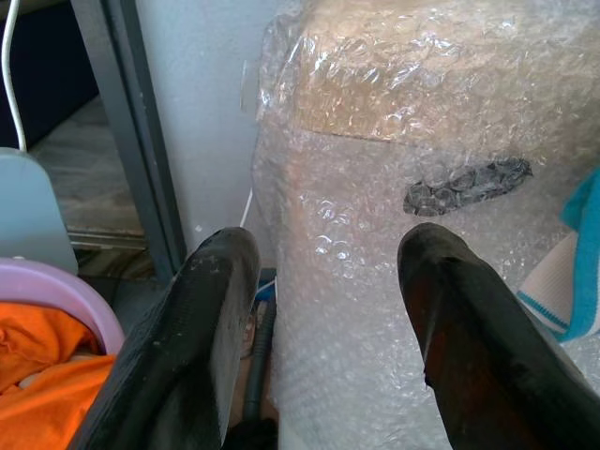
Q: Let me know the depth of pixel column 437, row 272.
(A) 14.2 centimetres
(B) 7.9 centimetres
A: B
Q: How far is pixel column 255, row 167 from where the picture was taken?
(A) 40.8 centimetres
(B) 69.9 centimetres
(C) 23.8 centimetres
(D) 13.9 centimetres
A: C
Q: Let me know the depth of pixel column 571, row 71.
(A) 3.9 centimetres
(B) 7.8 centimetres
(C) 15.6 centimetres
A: C
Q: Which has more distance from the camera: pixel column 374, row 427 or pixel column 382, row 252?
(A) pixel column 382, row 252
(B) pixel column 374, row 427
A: B
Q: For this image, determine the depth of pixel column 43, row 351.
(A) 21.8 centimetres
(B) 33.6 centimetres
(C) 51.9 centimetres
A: B
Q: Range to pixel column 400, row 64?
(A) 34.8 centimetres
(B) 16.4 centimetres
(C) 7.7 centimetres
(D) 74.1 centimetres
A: B
